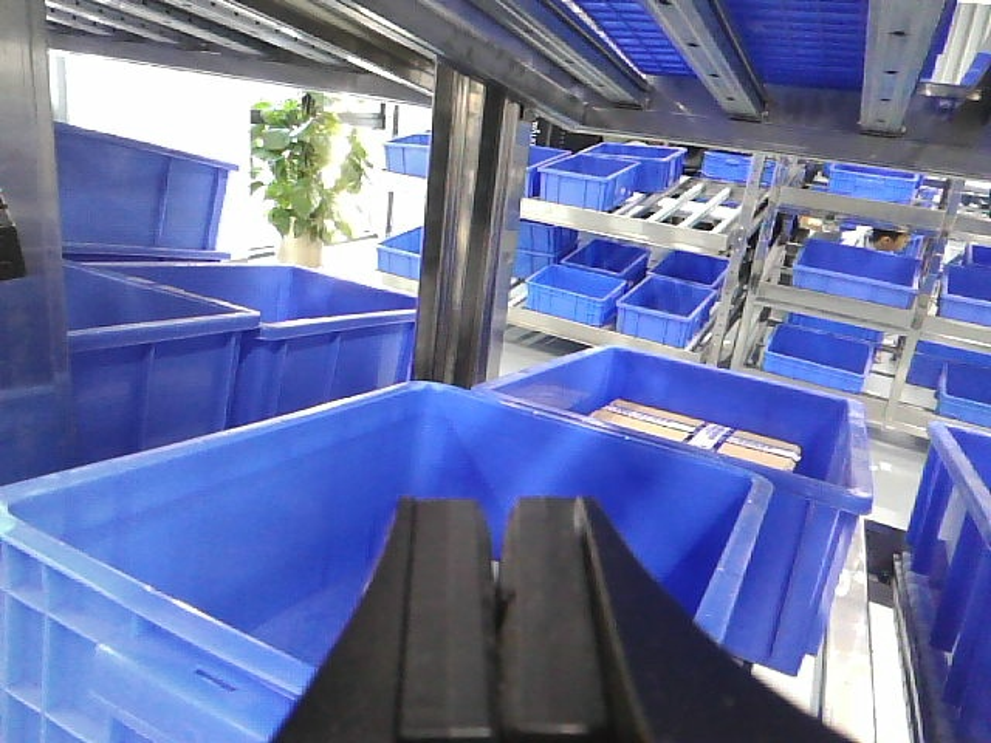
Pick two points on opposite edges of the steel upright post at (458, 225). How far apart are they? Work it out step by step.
True span ≈ 11.9 cm
Edges: (425, 223), (514, 231)
Apparent span = √((514 − 425)² + (231 − 223)²) = 89 px
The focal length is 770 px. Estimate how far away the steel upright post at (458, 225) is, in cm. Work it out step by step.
Distance from the camera = focal length × true span / apparent span = 770 × 11.9 / 89 = 103.0 cm
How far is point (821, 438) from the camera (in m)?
0.989
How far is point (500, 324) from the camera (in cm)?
102.5
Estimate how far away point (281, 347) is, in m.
0.810
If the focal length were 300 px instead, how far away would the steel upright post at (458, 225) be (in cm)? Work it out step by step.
Distance from the camera = focal length × true span / apparent span = 300 × 11.9 / 89 = 40.1 cm
